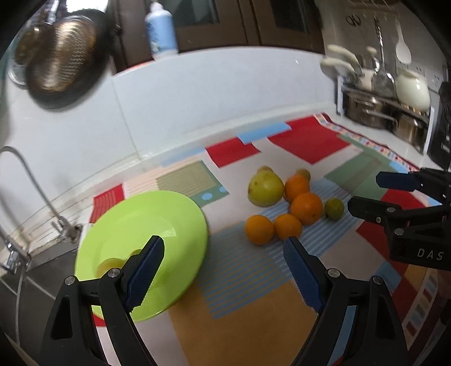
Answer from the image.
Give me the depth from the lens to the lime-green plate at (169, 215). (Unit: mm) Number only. 247
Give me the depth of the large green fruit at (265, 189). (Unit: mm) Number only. 219
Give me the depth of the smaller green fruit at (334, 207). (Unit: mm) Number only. 189
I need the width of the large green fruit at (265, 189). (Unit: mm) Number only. 47
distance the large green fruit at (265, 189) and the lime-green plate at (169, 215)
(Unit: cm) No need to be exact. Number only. 14
